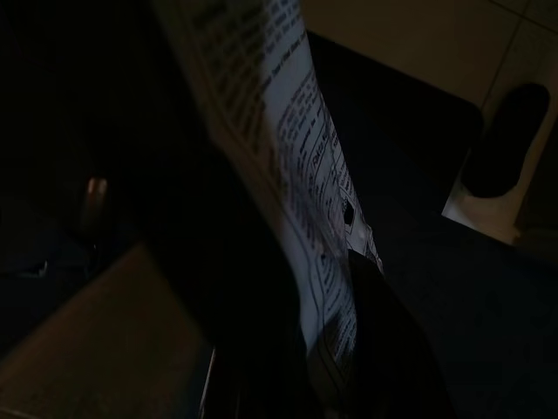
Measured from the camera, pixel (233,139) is 0.051 meters away.
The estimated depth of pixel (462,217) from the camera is 0.615 meters.
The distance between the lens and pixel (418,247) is 0.619 meters.
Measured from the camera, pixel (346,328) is 0.069 meters away.
